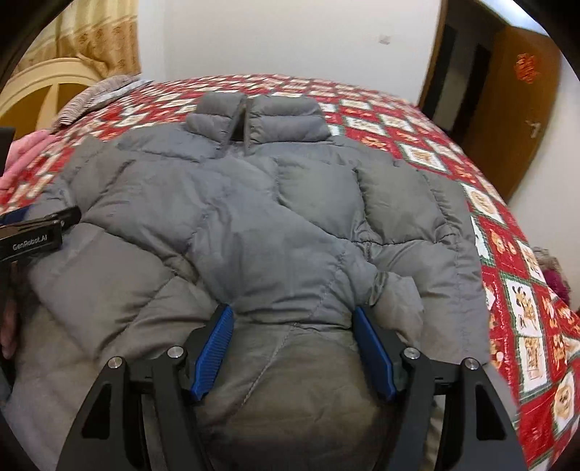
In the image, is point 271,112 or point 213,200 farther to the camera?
point 271,112

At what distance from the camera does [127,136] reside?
21.9cm

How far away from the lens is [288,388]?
0.249ft

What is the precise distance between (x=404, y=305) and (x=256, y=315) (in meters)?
0.072

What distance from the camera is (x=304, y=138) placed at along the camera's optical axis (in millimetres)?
243

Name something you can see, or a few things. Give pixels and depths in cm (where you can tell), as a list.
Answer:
- brown door (515, 109)
- grey puffer jacket (290, 199): 15.3 cm

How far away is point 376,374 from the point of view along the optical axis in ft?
0.232

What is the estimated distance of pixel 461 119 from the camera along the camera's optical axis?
2433 millimetres

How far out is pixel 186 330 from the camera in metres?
0.092

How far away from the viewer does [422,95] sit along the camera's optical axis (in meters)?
1.445

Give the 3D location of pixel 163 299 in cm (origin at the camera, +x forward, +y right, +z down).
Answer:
(9.7, -6.4, 2.5)

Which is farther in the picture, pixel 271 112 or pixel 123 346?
pixel 271 112

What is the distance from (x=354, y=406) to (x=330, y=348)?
0.029 meters

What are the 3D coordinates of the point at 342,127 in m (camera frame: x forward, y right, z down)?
(0.361, 0.092, -0.225)

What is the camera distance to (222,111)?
0.746 ft

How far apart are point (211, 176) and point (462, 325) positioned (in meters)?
0.193

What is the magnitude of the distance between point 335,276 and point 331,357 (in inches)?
1.54

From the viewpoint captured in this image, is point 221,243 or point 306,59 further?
point 306,59
